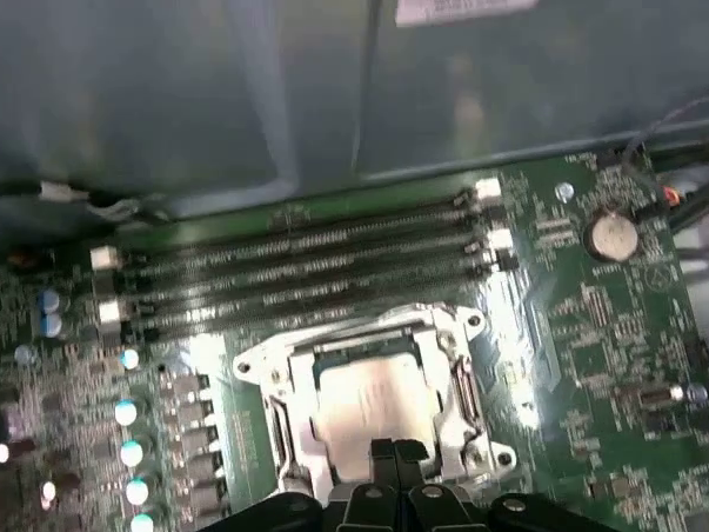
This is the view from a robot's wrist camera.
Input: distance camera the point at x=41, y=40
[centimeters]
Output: Looks like 8.6 centimeters.
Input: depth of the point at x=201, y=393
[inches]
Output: About 7.1 inches from the camera.
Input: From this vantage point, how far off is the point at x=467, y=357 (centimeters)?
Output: Its depth is about 18.4 centimeters.
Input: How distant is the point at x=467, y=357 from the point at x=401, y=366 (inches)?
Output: Estimated: 1.1 inches.
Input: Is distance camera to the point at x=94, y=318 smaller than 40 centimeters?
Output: Yes
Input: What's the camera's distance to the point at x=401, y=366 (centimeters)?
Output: About 17.9 centimeters from the camera.
